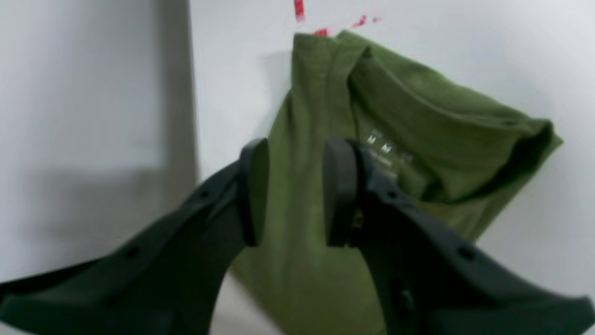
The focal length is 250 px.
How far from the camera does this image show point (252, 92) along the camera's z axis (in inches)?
10.92

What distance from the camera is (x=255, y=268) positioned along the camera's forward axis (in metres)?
0.273

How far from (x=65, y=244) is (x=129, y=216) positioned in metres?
0.084

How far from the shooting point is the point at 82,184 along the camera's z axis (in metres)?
0.367

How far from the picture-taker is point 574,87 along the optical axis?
168 mm

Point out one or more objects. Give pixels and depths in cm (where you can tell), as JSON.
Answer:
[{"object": "t-shirt", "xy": [419, 122], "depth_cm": 20.0}, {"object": "tape", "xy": [300, 10]}]

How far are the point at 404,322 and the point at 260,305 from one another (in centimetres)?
23.4

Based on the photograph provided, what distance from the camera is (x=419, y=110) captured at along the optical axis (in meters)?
0.198

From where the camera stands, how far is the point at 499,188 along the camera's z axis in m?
0.183

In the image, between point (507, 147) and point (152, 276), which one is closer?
point (152, 276)

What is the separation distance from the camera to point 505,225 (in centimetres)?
18.4

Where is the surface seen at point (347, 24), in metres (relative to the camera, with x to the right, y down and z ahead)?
(0.042, -0.135, 0.233)

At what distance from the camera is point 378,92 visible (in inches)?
8.51

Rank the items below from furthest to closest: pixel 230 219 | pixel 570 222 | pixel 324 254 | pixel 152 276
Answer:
pixel 324 254
pixel 570 222
pixel 230 219
pixel 152 276

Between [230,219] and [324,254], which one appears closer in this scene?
[230,219]

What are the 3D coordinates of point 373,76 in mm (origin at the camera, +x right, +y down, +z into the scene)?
(60, -81, 216)

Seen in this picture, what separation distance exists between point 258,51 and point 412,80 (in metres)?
0.162

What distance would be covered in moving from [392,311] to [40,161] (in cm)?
46.1
